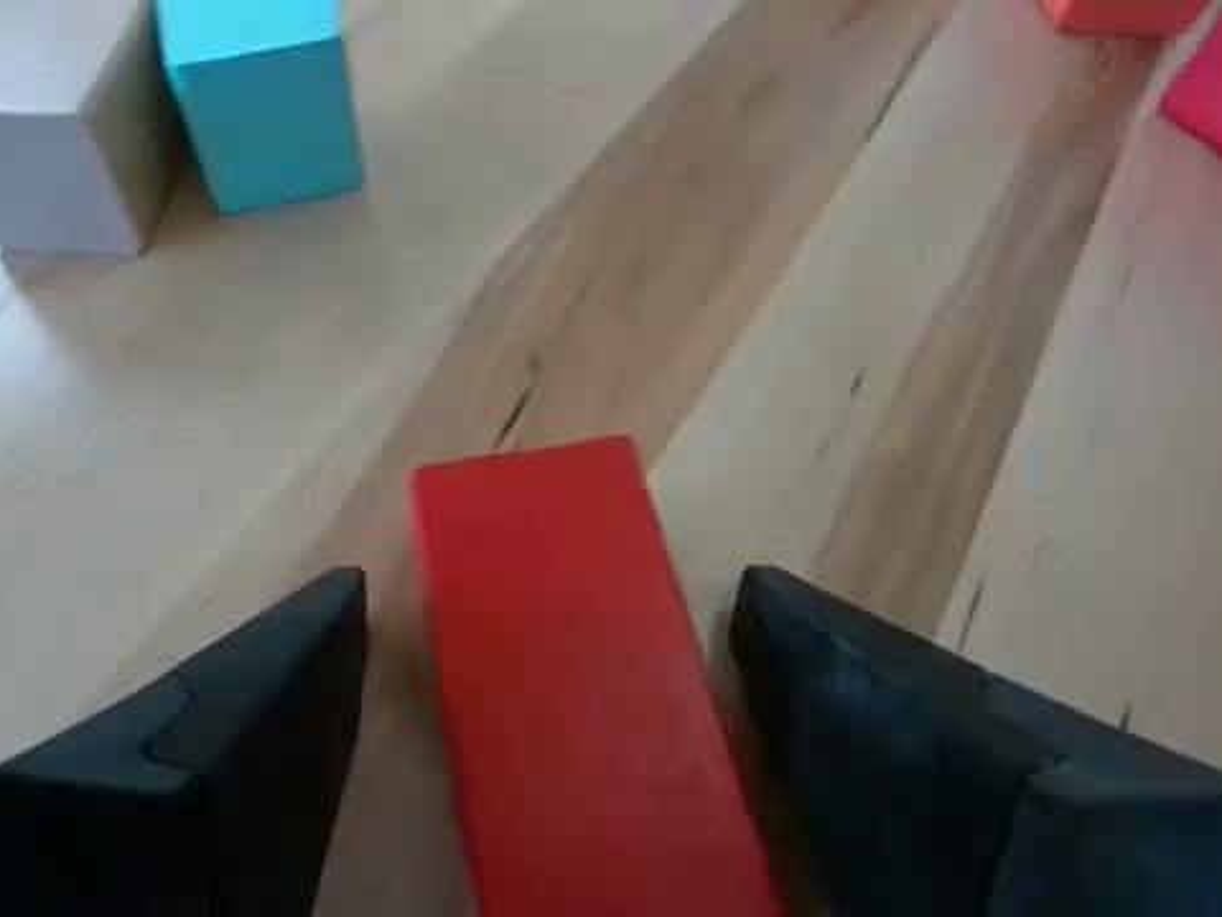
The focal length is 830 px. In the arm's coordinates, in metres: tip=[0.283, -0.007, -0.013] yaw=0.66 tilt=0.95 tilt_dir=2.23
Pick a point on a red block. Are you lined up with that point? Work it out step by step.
Red block: pixel (599, 801)
Going straight down, the gripper lands at: (565, 609)
Error right in the picture ≈ 0.001 m
Error up in the picture ≈ -0.028 m
Picture right, in the arm's axes = (cos(yaw), sin(yaw)) = (cos(0.66), sin(0.66)) = (0.790, 0.613)
Picture up, in the arm's axes = (-sin(yaw), cos(yaw)) = (-0.613, 0.790)
Move = error right × picture right + error up × picture up = 0.001 × (0.790, 0.613) + (-0.028) × (-0.613, 0.790) = (0.018, -0.022) m
Target = tip + move = (0.283, -0.007) + (0.018, -0.022) = (0.301, -0.029) m
Length of the move = √(0.018² + (-0.022)²) = 0.028 m
Lined up (within 0.02 m)? 0.028 ≥ 0.02, so no
